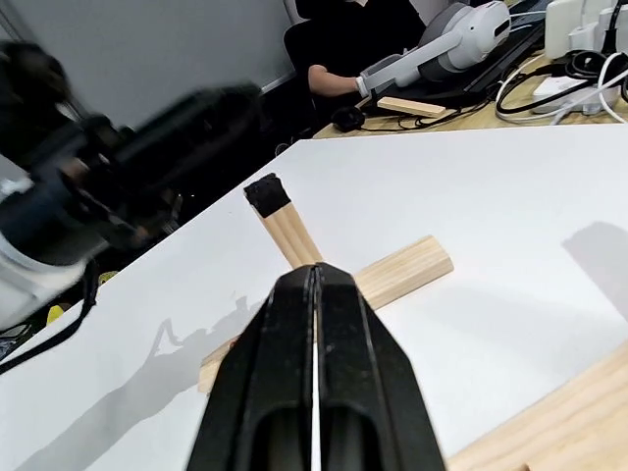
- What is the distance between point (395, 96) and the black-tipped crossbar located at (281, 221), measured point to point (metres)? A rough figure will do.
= 0.54
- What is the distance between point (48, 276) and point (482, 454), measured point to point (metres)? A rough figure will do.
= 0.26
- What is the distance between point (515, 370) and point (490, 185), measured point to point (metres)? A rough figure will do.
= 0.21
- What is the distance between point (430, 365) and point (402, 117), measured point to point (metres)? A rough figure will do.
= 0.54
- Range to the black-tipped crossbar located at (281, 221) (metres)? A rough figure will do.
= 0.22
